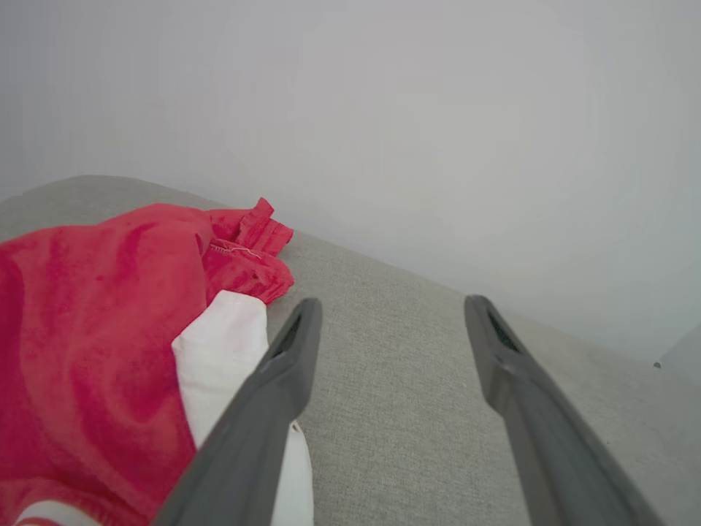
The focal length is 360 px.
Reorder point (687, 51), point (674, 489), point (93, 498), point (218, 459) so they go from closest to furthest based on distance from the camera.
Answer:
point (218, 459)
point (93, 498)
point (674, 489)
point (687, 51)

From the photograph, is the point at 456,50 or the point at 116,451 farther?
the point at 456,50

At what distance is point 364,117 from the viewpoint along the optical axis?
496 millimetres

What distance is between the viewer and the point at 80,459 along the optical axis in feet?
0.555

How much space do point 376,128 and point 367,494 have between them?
433 mm

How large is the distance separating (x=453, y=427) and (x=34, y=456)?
0.248 meters

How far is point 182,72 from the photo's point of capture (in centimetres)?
50.2

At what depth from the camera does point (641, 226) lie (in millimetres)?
536

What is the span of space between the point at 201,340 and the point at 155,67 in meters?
0.460

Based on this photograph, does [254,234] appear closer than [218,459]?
No

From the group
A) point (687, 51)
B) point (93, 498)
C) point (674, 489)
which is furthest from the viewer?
point (687, 51)

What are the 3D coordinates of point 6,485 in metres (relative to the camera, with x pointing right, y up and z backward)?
(-0.159, -0.103, -0.178)

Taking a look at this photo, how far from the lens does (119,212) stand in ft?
1.232

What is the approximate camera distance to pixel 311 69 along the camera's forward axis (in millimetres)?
471

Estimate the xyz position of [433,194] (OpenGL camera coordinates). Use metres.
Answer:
(0.127, 0.105, -0.544)

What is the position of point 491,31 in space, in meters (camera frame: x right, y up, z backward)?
(0.175, 0.289, -0.421)

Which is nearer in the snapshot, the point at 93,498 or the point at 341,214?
the point at 93,498

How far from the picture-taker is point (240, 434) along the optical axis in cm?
7.4

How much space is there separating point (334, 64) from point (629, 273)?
0.595 meters

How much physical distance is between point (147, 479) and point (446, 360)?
9.35 inches

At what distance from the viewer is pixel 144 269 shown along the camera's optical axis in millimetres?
229

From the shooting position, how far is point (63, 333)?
8.17 inches

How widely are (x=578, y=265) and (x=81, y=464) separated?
664mm
